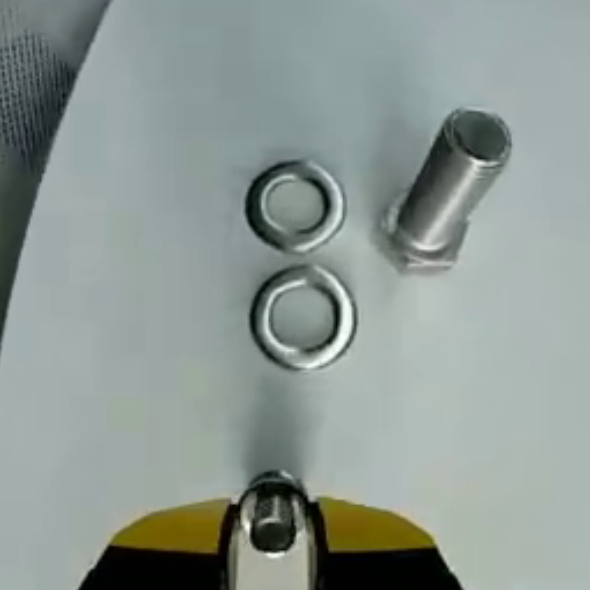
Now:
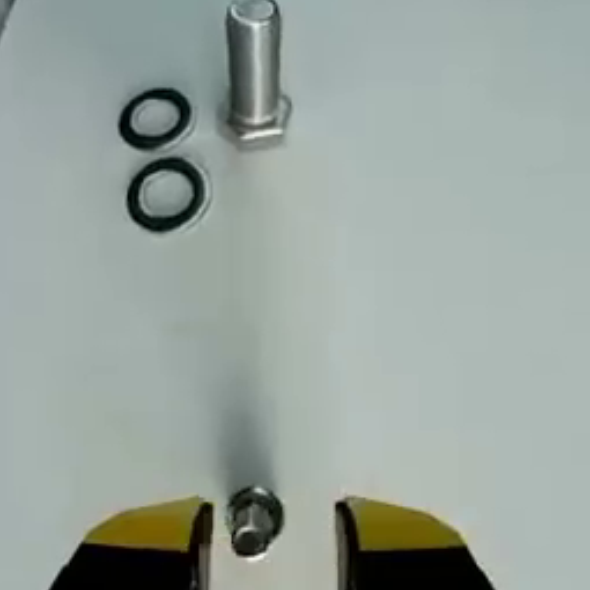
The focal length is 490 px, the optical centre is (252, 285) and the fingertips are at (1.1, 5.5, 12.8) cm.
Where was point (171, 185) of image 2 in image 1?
[311, 307]
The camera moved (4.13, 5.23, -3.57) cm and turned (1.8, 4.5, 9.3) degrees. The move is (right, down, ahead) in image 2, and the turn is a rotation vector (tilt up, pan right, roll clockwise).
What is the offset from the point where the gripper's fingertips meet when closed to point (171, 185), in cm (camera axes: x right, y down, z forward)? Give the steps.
In image 1: (311, 307)
Lens distortion: small
Corrected for the turn = (311, 307) rotated by (-1.8, -4.5, -9.3) degrees = (276, 316)
Disparity in y = 316 - 185 = 131 px
Pixels from centre = 316 - 285 = 31 px
Depth = (focal length * move down - pixels from centre * move ahead) / disparity = (490 * 5.23 - 31 * (-3.57)) / 131 = (2562.7 - (-110.67)) / 131 = 2673.37 / 131 = 20.4 cm
Right of the camera: about -3.5 cm
Down from the camera: about -4.3 cm
From the fingertips = (right, down, depth) - fingertips = (-3.5, -4.3, 20.4) - (1.1, 5.5, 12.8) = (-4.6, -9.8, 7.6) cm
Is that point where the fingertips would close? no
